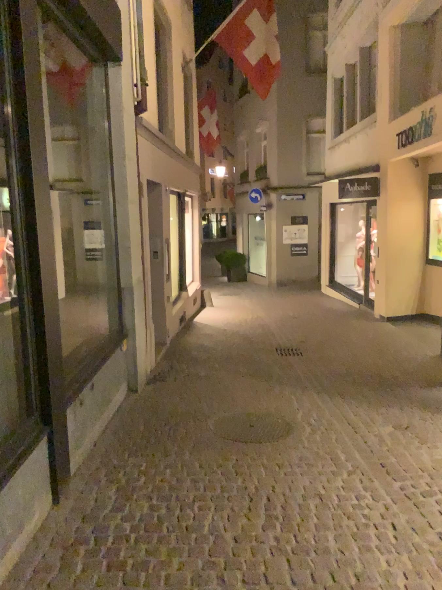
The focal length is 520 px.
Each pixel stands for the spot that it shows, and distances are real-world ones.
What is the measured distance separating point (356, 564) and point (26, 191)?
249cm

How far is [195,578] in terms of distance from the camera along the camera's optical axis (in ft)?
7.79

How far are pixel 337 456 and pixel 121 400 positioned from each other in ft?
7.02

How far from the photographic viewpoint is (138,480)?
11.0ft

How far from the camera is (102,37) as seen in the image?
4.15 metres

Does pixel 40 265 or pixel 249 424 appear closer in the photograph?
pixel 40 265

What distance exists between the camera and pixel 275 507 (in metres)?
3.01

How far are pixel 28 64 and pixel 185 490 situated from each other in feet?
8.45

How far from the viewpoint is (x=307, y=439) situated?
4.07 meters

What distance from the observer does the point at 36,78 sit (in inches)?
109

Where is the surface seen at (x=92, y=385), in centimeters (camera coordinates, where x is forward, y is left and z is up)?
(406, 100, -70)

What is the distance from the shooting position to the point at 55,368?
2.94 m

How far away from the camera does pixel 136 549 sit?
260cm

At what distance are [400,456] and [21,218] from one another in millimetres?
2942

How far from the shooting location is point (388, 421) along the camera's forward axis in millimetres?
4379

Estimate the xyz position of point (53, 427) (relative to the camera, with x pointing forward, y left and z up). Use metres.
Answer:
(2.97, 0.95, -0.75)

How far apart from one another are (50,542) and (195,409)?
7.24ft

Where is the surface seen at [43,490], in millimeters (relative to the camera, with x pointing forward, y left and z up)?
(2918, 988, -1088)

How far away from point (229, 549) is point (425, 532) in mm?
1039
